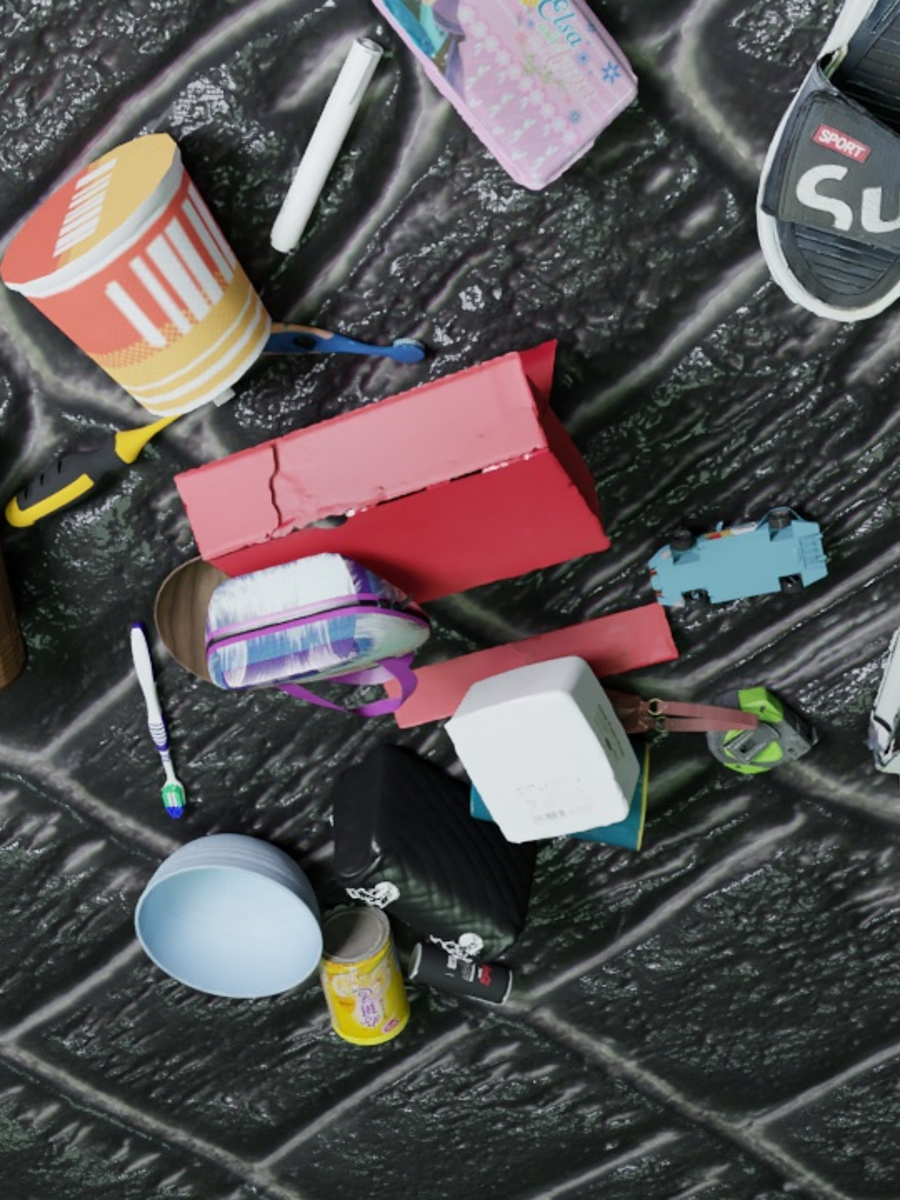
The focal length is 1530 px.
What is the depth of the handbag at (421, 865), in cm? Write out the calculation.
Edge pixels: (333, 790), (527, 914)
Physical size parallel to the image plane ≈ 17.2 cm
Apparent size = sqrt((527 - 333)^2 + (914 - 790)^2) = 230 px
Distance = focal length * physical size / apparent size = 1530 * 17.2 / 230 = 114.4 cm
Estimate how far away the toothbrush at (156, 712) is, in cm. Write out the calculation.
Edge pixels: (137, 622), (177, 818)
Physical size parallel to the image plane ≈ 15.3 cm
Apparent size = sqrt((177 - 137)^2 + (818 - 622)^2) = 200 px
Distance = focal length * physical size / apparent size = 1530 * 15.3 / 200 = 117.0 cm
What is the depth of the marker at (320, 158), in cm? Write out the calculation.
Edge pixels: (372, 36), (278, 251)
Physical size parallel to the image plane ≈ 13.5 cm
Apparent size = sqrt((372 - 278)^2 + (251 - 36)^2) = 235 px
Distance = focal length * physical size / apparent size = 1530 * 13.5 / 235 = 87.9 cm
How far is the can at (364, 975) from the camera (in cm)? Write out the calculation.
Edge pixels: (344, 906), (375, 1045)
Physical size parallel to the image plane ≈ 11.8 cm
Apparent size = sqrt((375 - 344)^2 + (1045 - 906)^2) = 142 px
Distance = focal length * physical size / apparent size = 1530 * 11.8 / 142 = 127.1 cm
